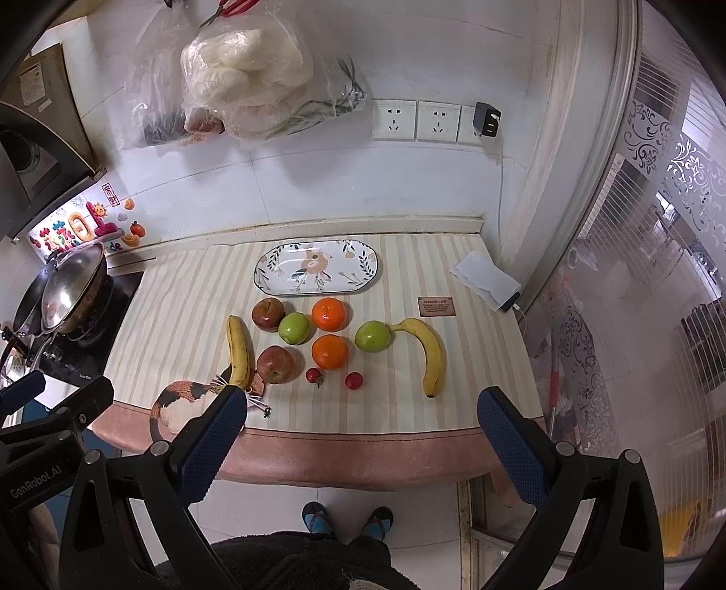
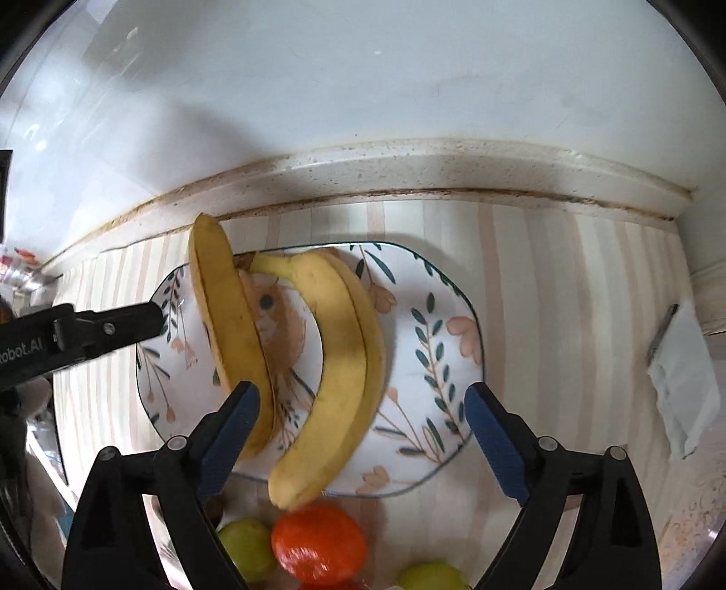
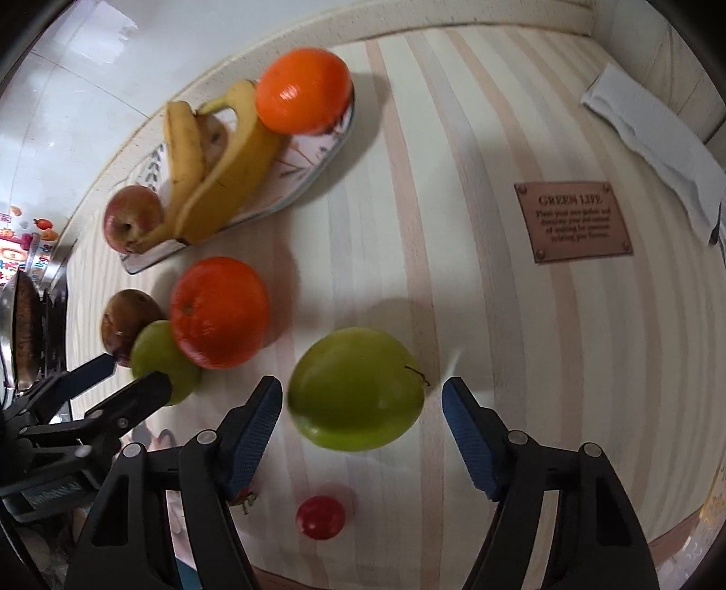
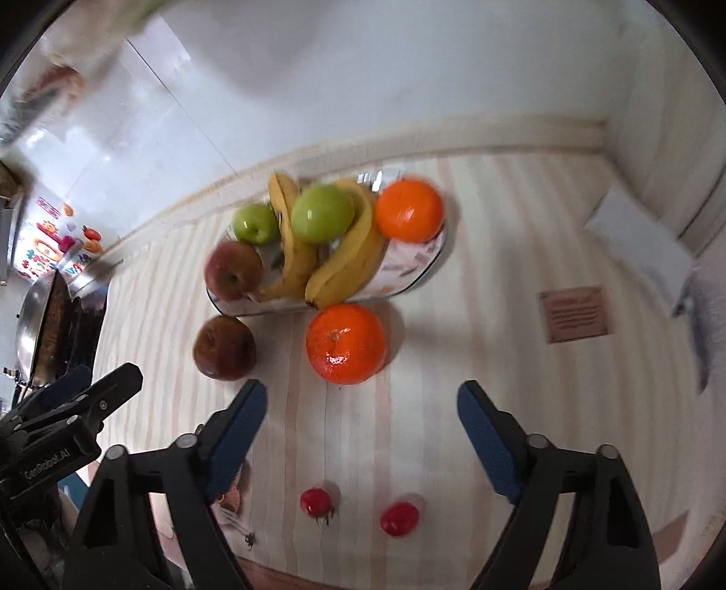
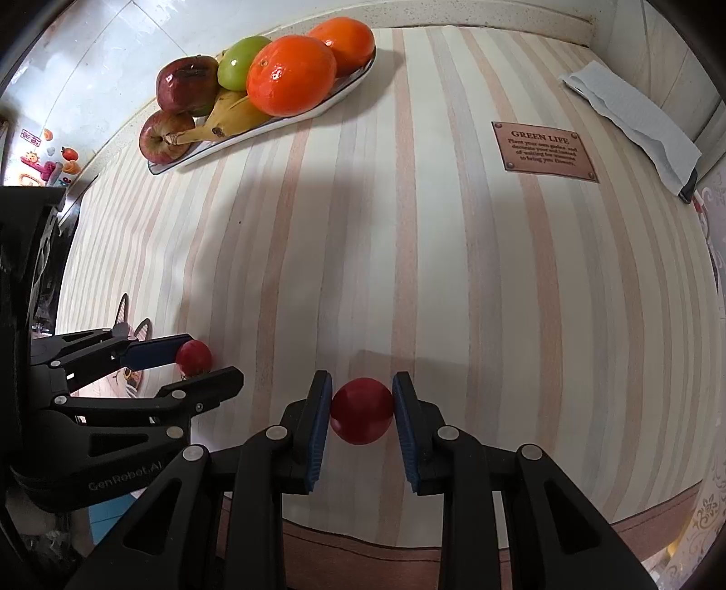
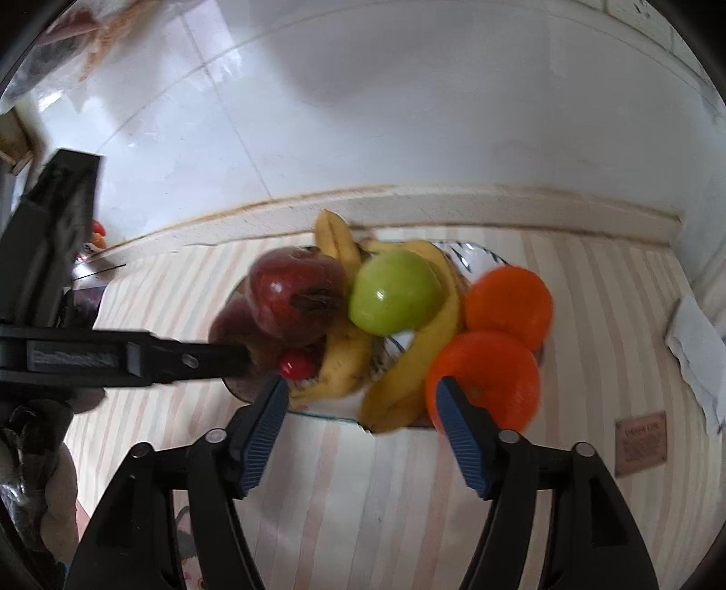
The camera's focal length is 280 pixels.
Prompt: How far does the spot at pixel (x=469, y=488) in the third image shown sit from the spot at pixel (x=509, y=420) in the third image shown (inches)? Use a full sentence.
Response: The distance from the spot at pixel (x=509, y=420) in the third image shown to the spot at pixel (x=469, y=488) in the third image shown is 1.7 inches.

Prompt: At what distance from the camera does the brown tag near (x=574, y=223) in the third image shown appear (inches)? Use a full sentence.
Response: The camera sees the brown tag near (x=574, y=223) in the third image shown at a depth of 4.7 inches.

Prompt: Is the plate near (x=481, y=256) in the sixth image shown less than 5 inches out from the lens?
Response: Nope

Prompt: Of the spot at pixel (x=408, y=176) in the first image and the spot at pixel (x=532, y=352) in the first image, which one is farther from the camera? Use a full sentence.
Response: Of the spot at pixel (x=532, y=352) in the first image and the spot at pixel (x=408, y=176) in the first image, the one sitting further away is the spot at pixel (x=532, y=352) in the first image.

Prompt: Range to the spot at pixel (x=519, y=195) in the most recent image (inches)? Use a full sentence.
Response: The spot at pixel (x=519, y=195) in the most recent image sits 9.2 inches from the camera.

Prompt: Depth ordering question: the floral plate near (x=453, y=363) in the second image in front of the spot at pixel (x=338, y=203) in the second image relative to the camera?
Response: Yep

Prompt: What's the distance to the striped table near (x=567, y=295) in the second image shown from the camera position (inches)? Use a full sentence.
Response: The z-distance from the camera to the striped table near (x=567, y=295) in the second image shown is 6.6 inches.

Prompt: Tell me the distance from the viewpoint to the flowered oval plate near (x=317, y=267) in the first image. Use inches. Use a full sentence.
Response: The depth of the flowered oval plate near (x=317, y=267) in the first image is 24.7 inches.

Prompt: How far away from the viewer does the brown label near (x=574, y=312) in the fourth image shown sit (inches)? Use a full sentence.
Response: The photo places the brown label near (x=574, y=312) in the fourth image shown at a depth of 8.0 inches.

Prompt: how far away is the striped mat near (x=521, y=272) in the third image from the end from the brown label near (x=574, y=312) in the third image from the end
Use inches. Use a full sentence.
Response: The estimated distance from the striped mat near (x=521, y=272) in the third image from the end to the brown label near (x=574, y=312) in the third image from the end is 2.6 inches.

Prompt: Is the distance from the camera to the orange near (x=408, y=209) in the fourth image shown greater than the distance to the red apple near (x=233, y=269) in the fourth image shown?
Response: Nope

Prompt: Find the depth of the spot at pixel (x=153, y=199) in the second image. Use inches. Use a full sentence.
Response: Seen from the camera, the spot at pixel (x=153, y=199) in the second image lies at a depth of 7.9 inches.

